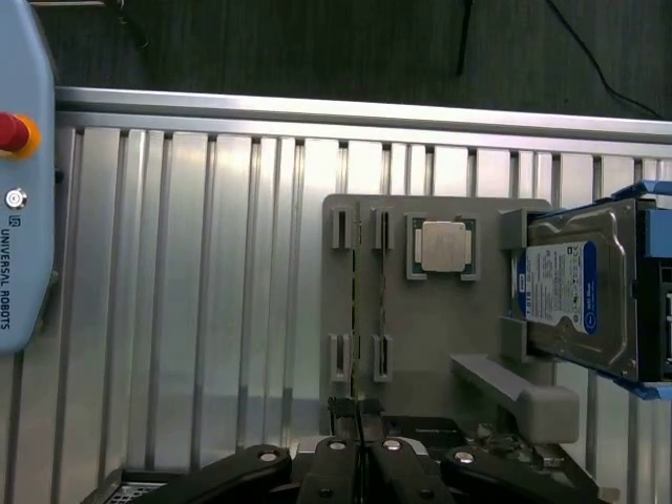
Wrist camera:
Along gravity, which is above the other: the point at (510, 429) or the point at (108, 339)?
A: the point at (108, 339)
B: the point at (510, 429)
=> B
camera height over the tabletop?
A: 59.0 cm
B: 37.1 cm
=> B
